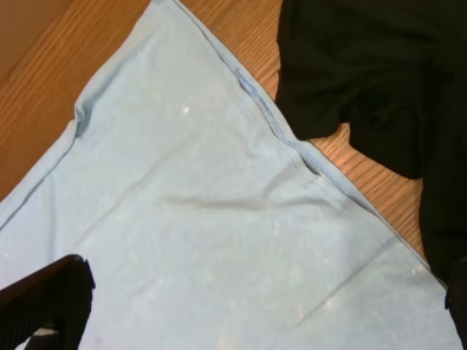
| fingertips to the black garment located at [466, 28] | right: 0.18 metres, then up: 0.01 metres, then forward: 0.29 metres |
